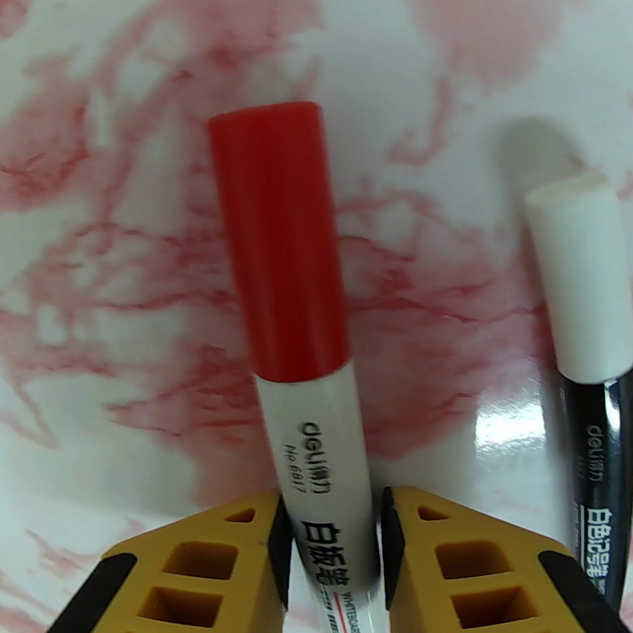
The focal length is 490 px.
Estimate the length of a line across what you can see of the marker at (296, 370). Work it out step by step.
Physical span ~ 1.5 cm
Edge pixels: (254, 377), (351, 362)
Apparent span = sqrt((351 - 254)**2 + (377 - 362)**2) = 98 px
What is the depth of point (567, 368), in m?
0.07
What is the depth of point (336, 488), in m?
0.07
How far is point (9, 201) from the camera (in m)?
0.08
